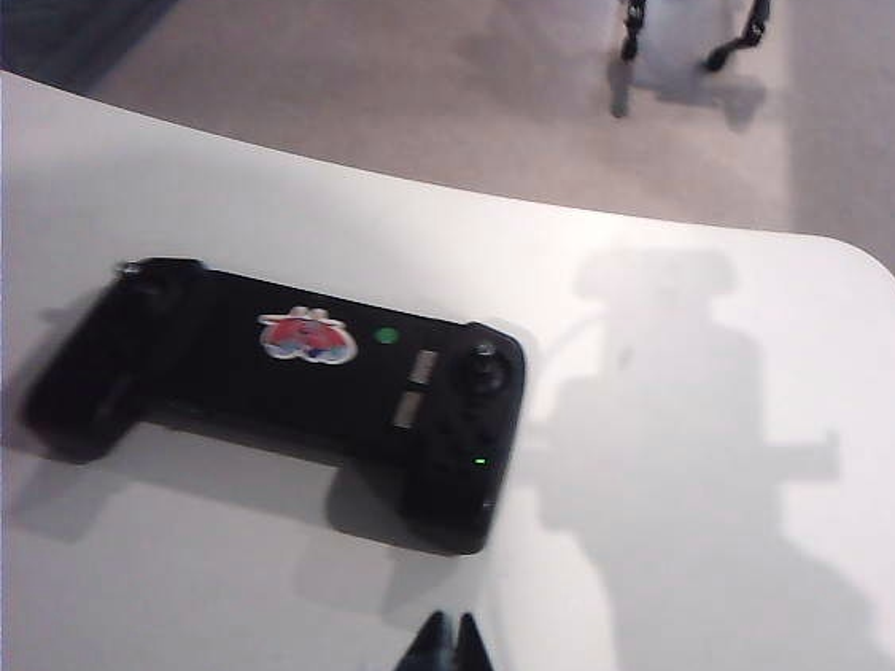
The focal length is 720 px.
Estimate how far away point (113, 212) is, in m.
0.440
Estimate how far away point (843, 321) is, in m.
0.421
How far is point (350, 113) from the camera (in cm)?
161.7
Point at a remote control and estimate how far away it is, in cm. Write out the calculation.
Pixel: (418, 393)
Endpoints: (67, 342), (509, 447)
Apparent size = √((509 − 67)² + (447 − 342)²) = 454 px
True size ≈ 21.1 cm
Depth = focal length × true size / apparent size = 720 × 21.1 / 454 = 33.5 cm
